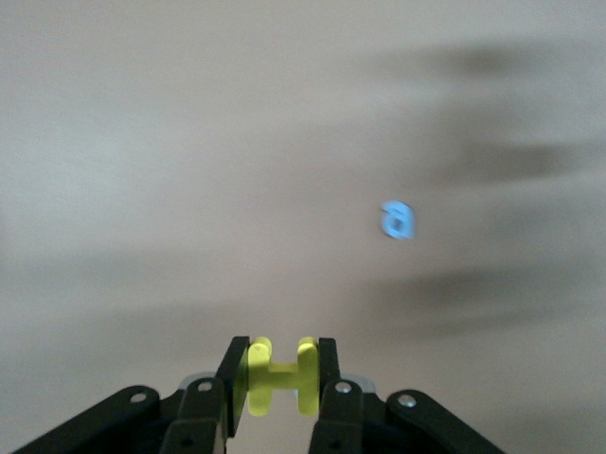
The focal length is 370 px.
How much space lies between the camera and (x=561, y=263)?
14.17 inches

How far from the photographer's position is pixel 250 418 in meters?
0.375

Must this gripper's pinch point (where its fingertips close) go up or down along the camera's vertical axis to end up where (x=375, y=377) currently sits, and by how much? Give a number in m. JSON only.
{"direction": "down", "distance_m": 0.087}

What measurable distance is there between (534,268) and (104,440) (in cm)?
38.5

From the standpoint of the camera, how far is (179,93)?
333mm

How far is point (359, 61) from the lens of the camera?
1.092 feet

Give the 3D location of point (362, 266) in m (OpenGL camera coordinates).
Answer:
(0.054, -0.034, -0.356)

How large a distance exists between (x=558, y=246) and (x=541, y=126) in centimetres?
11.8

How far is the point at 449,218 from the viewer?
1.155 feet

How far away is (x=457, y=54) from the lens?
1.095ft

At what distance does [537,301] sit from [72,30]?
50.8cm

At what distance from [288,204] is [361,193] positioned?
0.070 metres

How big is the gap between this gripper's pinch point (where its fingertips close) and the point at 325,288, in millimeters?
196

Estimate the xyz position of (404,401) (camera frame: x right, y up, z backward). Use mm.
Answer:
(29, -51, -108)

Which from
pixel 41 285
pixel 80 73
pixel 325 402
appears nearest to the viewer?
pixel 325 402

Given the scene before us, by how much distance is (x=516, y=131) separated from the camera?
13.53 inches

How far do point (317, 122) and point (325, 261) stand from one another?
0.131 m

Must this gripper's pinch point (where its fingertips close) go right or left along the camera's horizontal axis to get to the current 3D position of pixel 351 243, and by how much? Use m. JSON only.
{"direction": "right", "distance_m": 0.054}

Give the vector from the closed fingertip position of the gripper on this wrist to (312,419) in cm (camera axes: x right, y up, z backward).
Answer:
(1.7, -13.1, -21.0)

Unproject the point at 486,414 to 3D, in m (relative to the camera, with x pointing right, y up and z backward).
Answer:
(0.187, -0.191, -0.378)

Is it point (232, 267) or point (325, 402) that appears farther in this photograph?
point (232, 267)

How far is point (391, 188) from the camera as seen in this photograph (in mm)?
348

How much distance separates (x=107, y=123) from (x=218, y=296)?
0.191 metres

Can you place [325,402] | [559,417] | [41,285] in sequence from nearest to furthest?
[325,402], [41,285], [559,417]

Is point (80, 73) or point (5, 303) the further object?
point (5, 303)

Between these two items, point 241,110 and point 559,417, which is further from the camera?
point 559,417

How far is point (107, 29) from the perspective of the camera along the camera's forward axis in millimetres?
326
